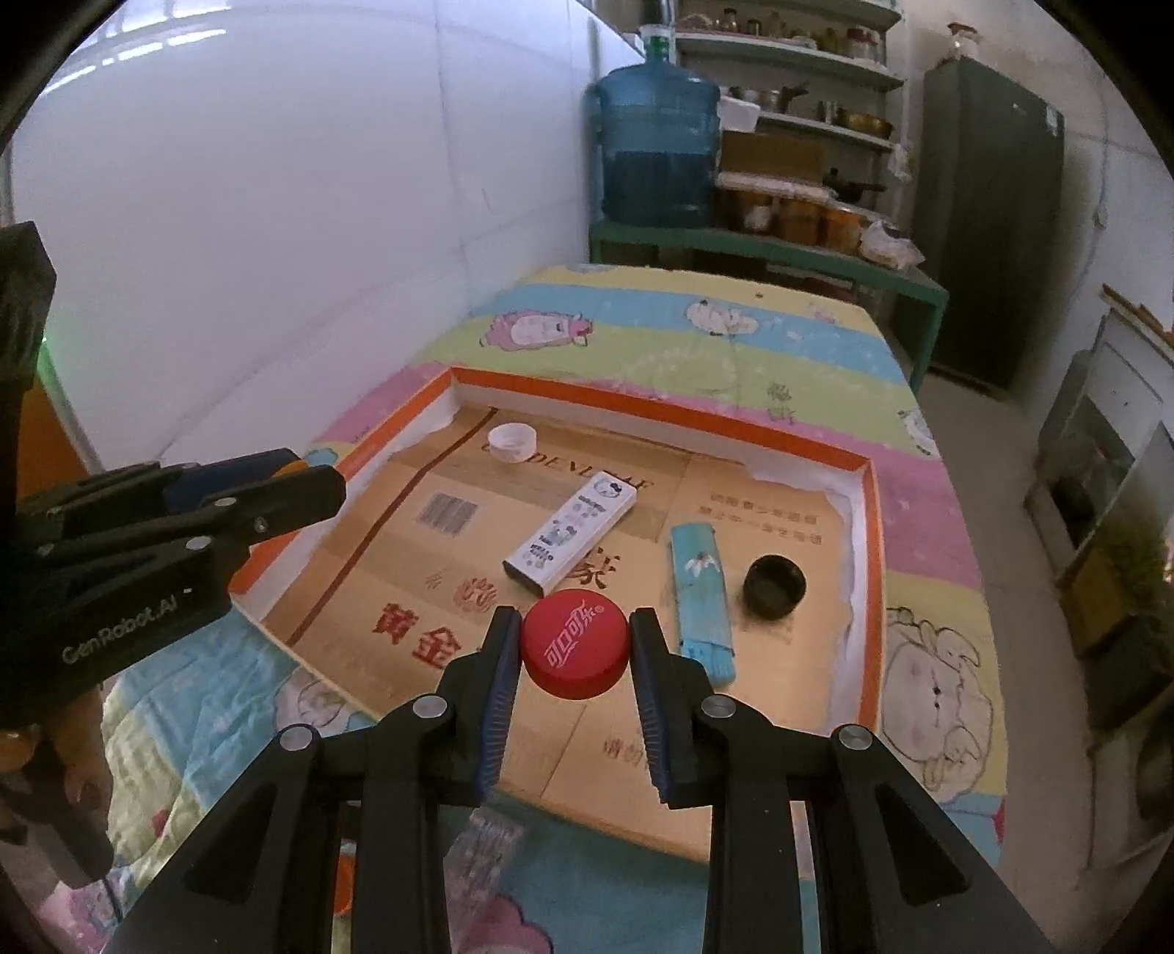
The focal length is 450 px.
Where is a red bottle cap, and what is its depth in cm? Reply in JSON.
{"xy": [577, 646], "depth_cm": 11.2}
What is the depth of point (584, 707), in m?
0.174
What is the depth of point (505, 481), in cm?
26.7
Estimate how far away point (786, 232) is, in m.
0.786
